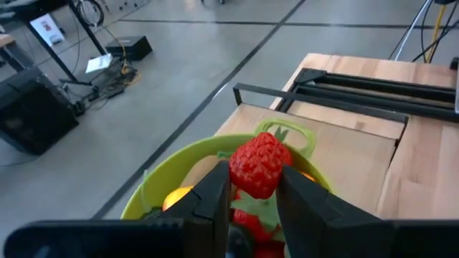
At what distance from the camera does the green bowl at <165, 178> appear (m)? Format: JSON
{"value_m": 0.192}
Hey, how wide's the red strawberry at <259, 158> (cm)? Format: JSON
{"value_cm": 2.2}
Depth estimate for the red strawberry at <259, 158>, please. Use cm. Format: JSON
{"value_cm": 9.5}
